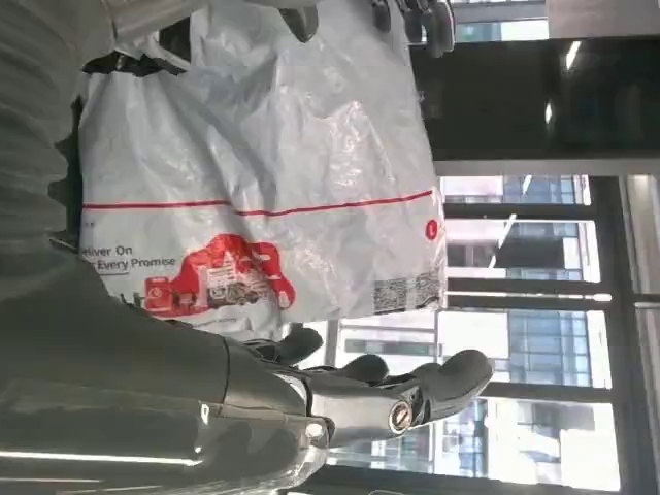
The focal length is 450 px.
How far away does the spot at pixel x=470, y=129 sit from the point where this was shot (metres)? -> Roughly 0.406 metres
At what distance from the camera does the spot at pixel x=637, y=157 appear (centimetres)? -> Roughly 36.9 centimetres
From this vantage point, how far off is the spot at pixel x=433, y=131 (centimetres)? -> Roughly 41.3 centimetres
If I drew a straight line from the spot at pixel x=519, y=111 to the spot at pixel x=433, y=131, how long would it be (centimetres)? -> Roughly 8.3 centimetres
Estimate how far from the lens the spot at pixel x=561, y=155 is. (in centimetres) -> Roughly 38.1 centimetres
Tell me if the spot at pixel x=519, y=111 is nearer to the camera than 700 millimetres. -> Yes
